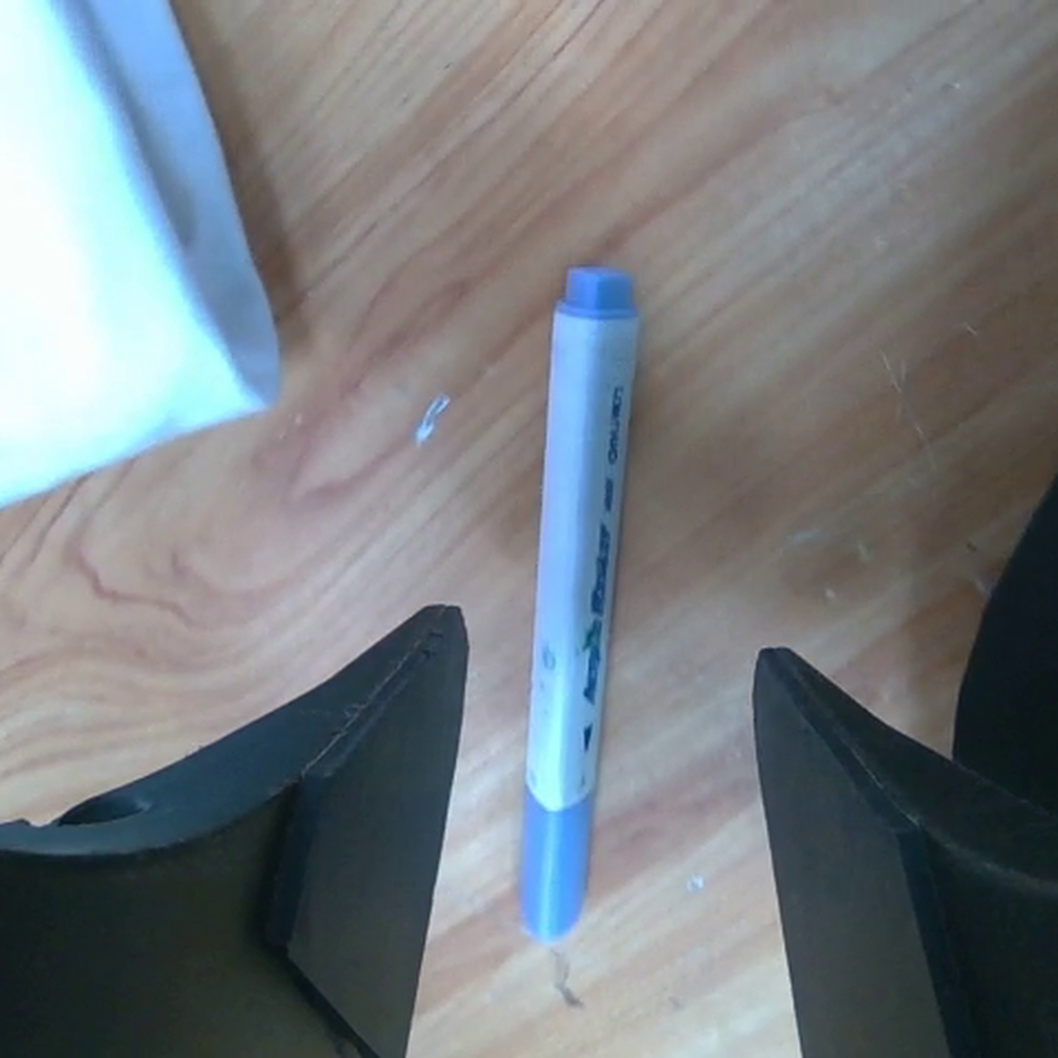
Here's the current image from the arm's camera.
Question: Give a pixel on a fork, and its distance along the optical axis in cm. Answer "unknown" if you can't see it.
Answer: unknown

